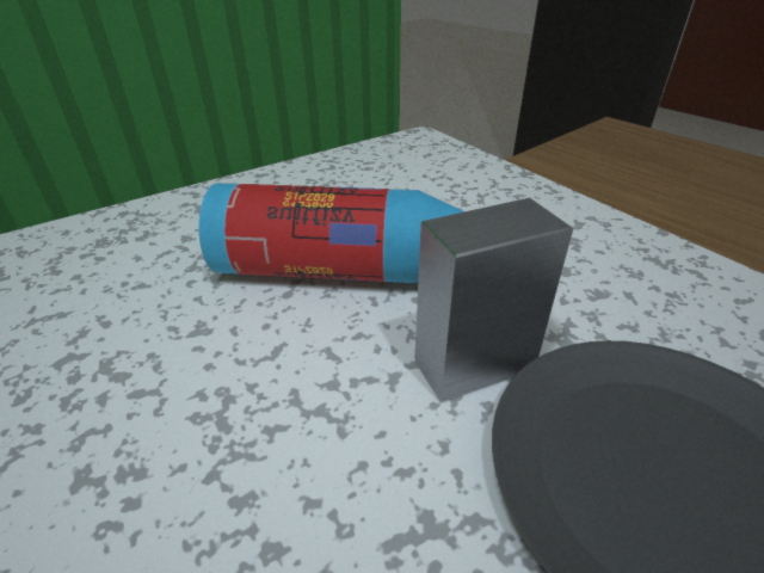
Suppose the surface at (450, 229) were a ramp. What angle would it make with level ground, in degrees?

about 0°

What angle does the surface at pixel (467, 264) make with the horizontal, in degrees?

about 90°

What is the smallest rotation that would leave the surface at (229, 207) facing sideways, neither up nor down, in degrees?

about 58°

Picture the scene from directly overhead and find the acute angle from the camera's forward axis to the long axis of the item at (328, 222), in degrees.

about 84°

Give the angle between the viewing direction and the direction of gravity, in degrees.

about 52°

